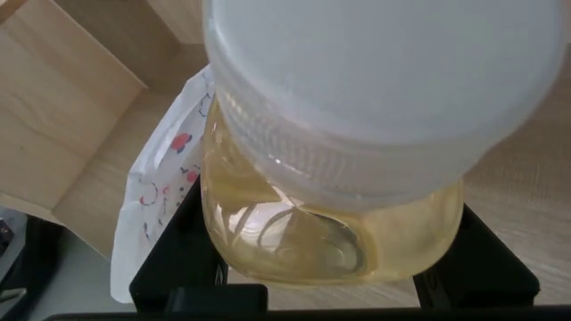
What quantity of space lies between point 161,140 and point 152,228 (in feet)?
0.340

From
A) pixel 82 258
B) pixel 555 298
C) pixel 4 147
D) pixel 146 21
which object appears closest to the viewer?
pixel 555 298

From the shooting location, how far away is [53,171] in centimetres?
56.1

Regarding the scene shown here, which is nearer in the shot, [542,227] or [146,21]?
[542,227]

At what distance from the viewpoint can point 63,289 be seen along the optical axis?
4.117 ft

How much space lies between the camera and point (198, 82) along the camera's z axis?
34.1 centimetres

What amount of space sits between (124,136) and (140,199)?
33.8cm

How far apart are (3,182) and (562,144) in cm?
80.6

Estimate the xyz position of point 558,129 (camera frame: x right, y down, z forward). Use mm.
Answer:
(288, -30, 303)

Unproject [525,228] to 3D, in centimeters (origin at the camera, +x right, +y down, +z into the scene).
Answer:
(22.5, 6.6, 26.8)

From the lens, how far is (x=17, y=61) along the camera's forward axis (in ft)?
1.590

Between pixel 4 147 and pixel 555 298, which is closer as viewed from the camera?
pixel 555 298

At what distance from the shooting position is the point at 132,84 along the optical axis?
0.644m

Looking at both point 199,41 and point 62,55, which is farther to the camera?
point 199,41

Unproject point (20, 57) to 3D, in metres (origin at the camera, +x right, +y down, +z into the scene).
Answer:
(-0.445, -0.170, 0.486)

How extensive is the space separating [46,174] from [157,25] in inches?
15.01

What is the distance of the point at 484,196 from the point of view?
296mm

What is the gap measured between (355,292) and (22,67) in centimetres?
62.6

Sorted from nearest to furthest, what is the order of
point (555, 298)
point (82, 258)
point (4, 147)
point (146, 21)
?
1. point (555, 298)
2. point (4, 147)
3. point (146, 21)
4. point (82, 258)

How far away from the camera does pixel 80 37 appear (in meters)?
0.545

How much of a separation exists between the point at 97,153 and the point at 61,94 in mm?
132

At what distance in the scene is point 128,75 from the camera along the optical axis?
634 mm

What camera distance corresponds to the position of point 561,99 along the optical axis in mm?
318
